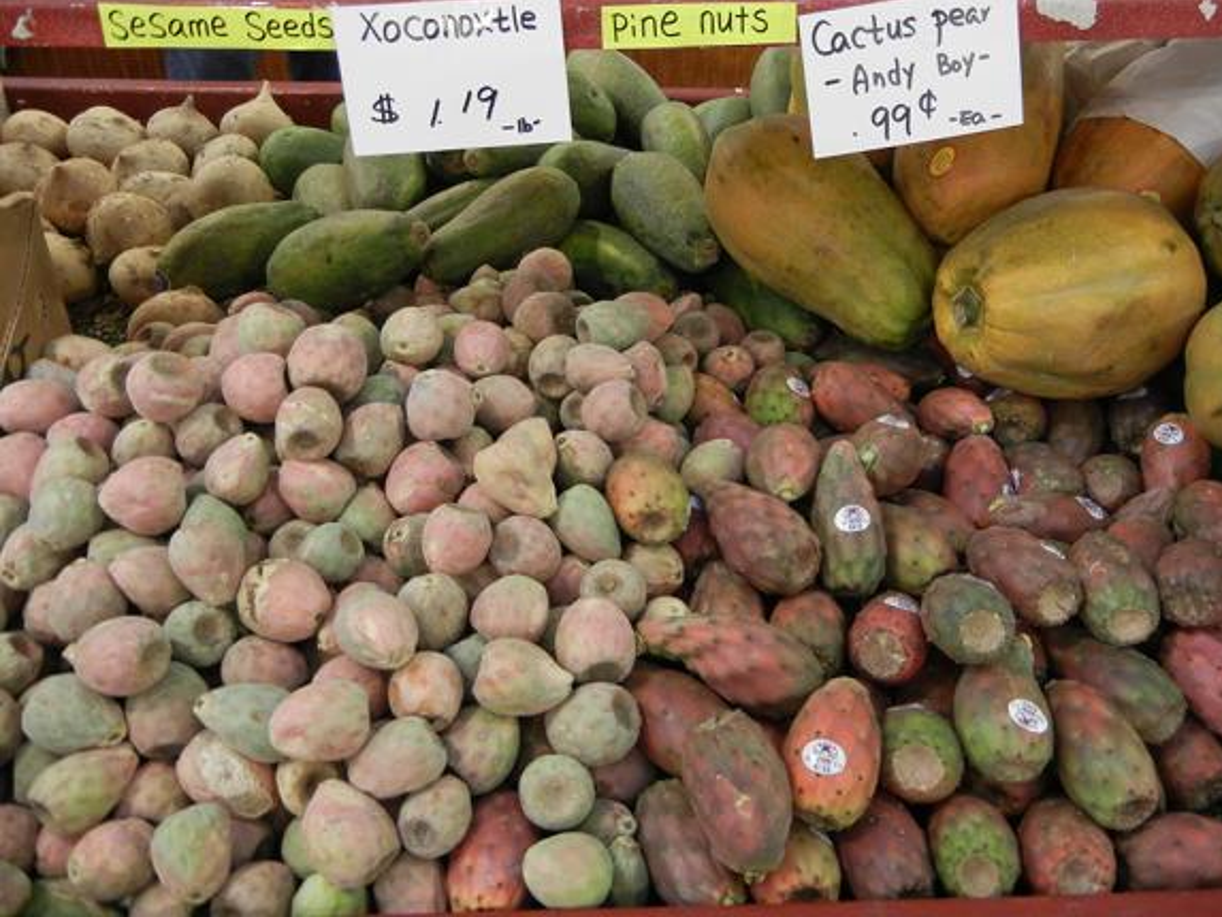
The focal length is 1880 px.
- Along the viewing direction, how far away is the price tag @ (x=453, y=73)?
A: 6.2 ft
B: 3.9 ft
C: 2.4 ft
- B
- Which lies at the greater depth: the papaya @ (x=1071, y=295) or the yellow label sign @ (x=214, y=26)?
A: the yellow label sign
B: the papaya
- B
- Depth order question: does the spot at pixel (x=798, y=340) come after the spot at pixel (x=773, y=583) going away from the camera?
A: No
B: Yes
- B
